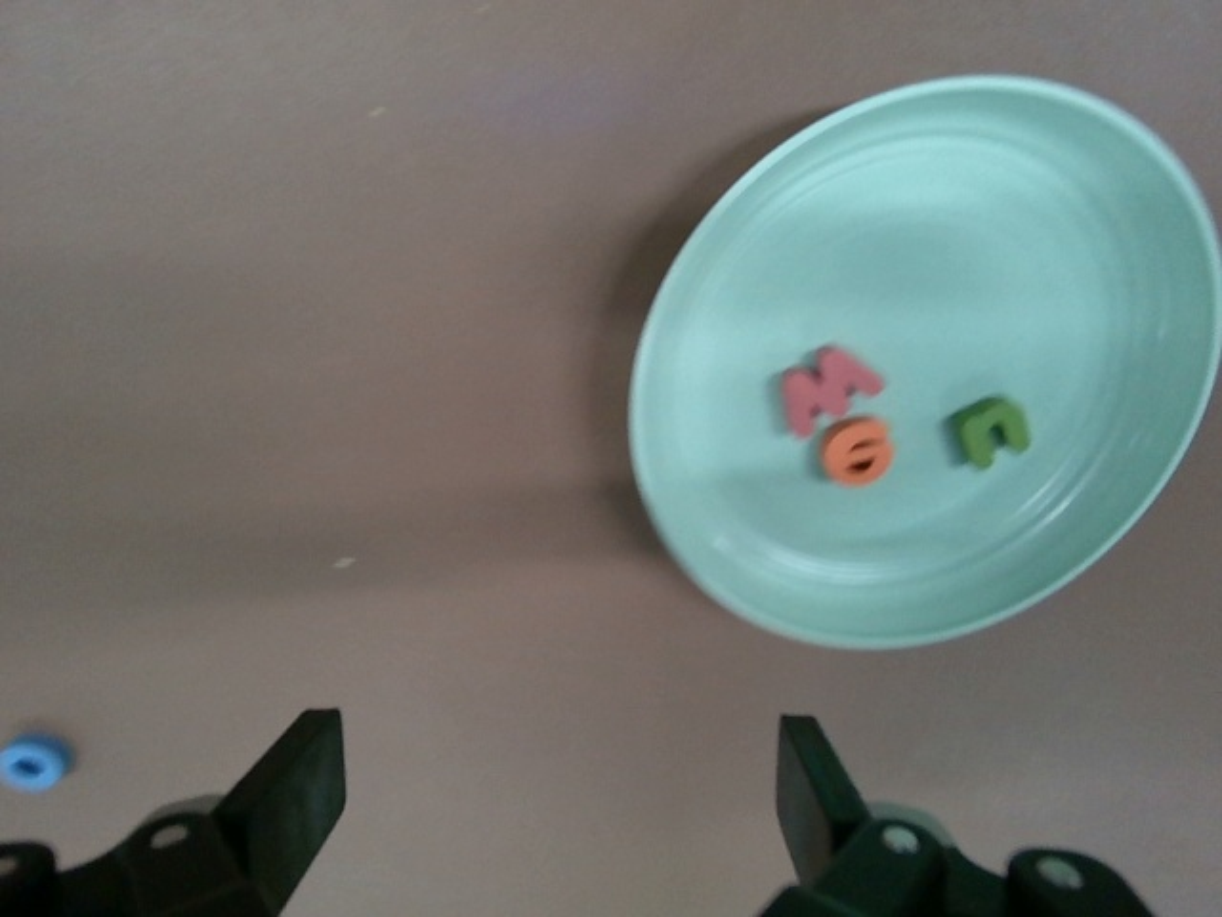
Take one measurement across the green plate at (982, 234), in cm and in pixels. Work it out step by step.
True span ≈ 19.7 cm
Edges: (701, 587), (1152, 136)
Span in pixels = sqrt((1152 - 701)^2 + (587 - 136)^2) = 638 px
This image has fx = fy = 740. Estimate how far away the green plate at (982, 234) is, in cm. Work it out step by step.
Depth = focal length * true span / span in pixels = 740 * 19.7 / 638 = 22.8 cm
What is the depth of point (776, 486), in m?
0.280
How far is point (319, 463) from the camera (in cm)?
27.1
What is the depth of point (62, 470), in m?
0.267
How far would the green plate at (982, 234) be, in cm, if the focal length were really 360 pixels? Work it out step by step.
Depth = focal length * true span / span in pixels = 360 * 19.7 / 638 = 11.1 cm
